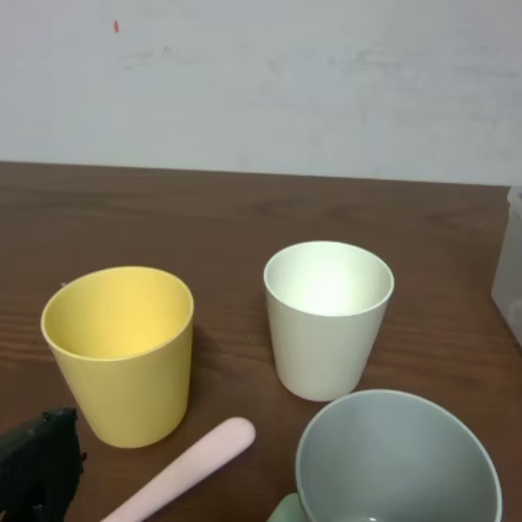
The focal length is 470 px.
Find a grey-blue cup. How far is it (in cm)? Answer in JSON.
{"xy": [393, 463], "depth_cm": 21.9}
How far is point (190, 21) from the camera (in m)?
0.501
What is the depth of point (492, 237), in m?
0.500
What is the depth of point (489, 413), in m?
0.306
